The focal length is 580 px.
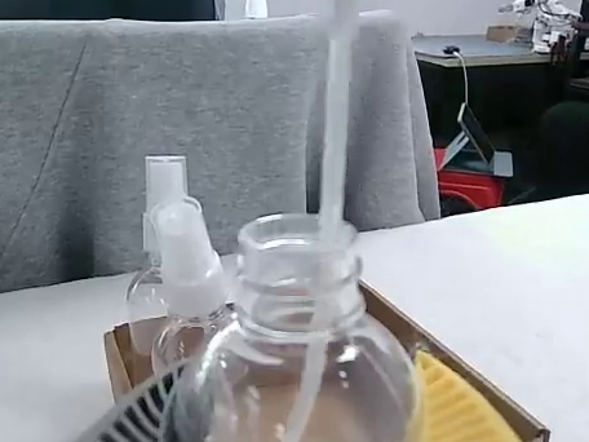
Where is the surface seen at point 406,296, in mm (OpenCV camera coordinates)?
(90, 61, 467)

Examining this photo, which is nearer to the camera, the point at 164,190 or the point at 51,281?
the point at 164,190

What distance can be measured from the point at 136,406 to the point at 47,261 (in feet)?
1.476

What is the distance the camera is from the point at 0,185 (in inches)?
18.57

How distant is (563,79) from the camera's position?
2021 millimetres

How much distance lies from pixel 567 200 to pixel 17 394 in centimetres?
58.9

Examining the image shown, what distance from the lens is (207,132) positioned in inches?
19.49

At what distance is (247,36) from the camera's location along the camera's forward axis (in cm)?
48.4

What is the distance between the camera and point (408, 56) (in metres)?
0.564

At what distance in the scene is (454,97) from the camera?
2.175 meters

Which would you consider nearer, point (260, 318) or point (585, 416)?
point (260, 318)

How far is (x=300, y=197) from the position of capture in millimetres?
551

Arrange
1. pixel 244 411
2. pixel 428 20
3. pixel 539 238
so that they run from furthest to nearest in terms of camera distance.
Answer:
pixel 428 20, pixel 539 238, pixel 244 411

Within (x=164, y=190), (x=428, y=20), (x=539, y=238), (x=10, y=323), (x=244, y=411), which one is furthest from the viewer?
(x=428, y=20)

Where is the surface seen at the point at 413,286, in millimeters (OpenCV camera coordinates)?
(99, 54, 484)

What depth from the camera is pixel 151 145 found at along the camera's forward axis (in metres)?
0.482

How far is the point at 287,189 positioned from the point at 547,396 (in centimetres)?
28.2

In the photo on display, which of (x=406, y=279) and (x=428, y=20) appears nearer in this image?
(x=406, y=279)

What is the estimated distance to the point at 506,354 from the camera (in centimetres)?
39.3

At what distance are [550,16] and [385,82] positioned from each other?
1891 mm

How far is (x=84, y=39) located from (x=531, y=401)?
397mm

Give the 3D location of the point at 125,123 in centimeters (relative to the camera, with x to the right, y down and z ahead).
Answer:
(-13.6, -7.8, 47.1)

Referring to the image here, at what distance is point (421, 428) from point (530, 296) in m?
0.404
